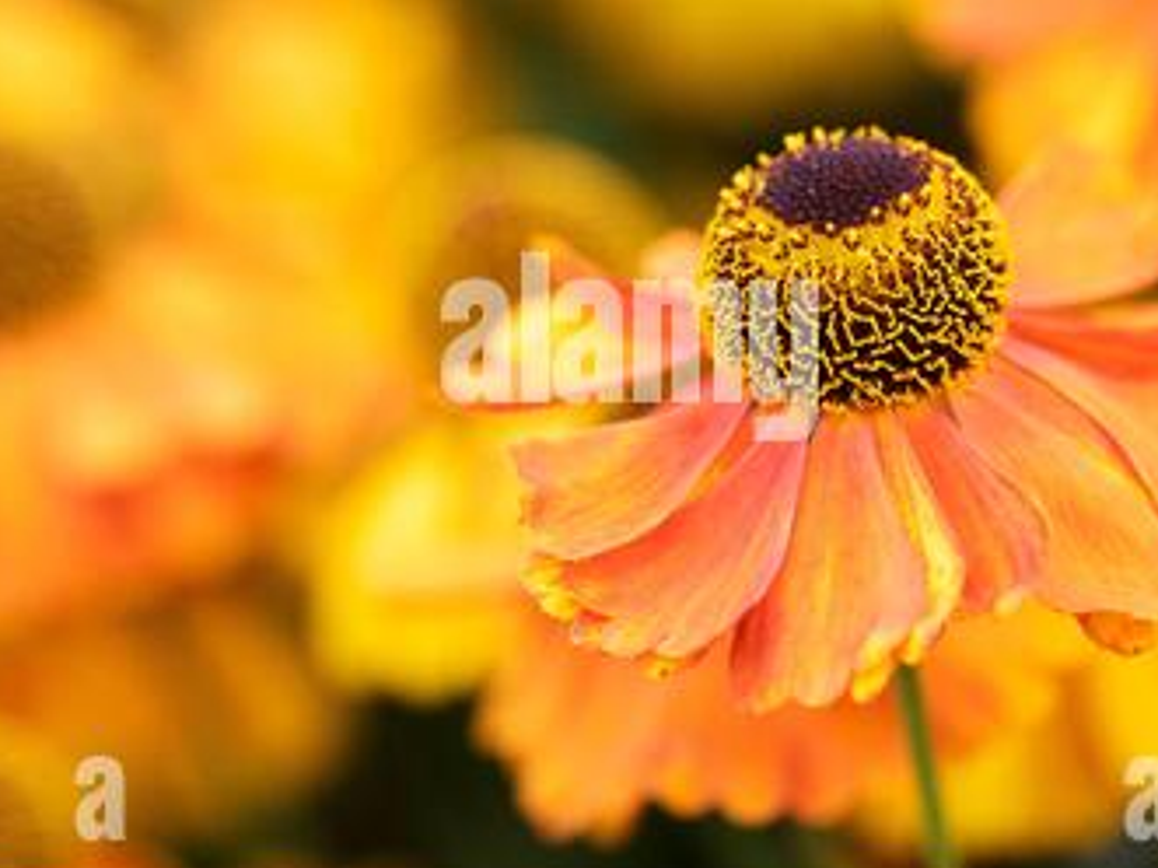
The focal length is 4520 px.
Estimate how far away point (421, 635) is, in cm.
40.9
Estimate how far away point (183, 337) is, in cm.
45.2
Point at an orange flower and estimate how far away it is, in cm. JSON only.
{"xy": [904, 432], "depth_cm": 30.0}
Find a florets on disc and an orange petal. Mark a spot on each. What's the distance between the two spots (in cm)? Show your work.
Florets on disc: pixel (858, 267), depth ≈ 30.2 cm
Orange petal: pixel (834, 579), depth ≈ 28.9 cm
Offset in the image plane ≈ 2.0 cm
Depth offset = 30.2 − 28.9 = 1.3 cm
Distance = √(offset in the image plane² + depth offset²) = √(2.0² + 1.3²) = 2.4 cm
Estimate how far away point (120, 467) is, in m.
0.427
